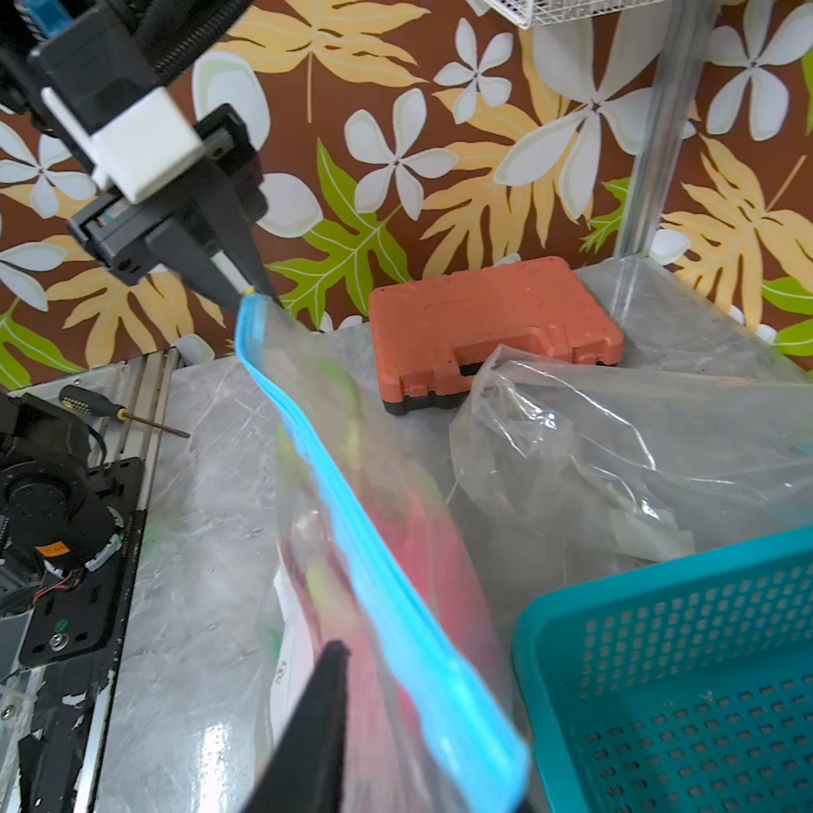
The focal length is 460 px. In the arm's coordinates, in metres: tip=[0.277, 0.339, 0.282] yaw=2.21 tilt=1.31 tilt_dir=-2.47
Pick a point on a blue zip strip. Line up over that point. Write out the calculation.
Blue zip strip: at (471, 738)
Where the gripper would land: (383, 665)
Gap right in the image ≈ 0.015 m
Gap up in the image ≈ -0.016 m
Image right, in the arm's axes = (cos(yaw), sin(yaw)) = (cos(2.21), sin(2.21)) = (-0.597, 0.803)
Image up, in the arm's axes = (-sin(yaw), cos(yaw)) = (-0.803, -0.597)
Move = gap right × image right + gap up × image up = 0.015 × (-0.597, 0.803) + (-0.016) × (-0.803, -0.597) = (0.004, 0.022) m
Goal = tip + move = (0.277, 0.339) + (0.004, 0.022) = (0.281, 0.361) m
Distance to move = √(0.004² + 0.022²) = 0.022 m
Lined up before moving (within 0.02 m)? 0.022 ≥ 0.02, so no
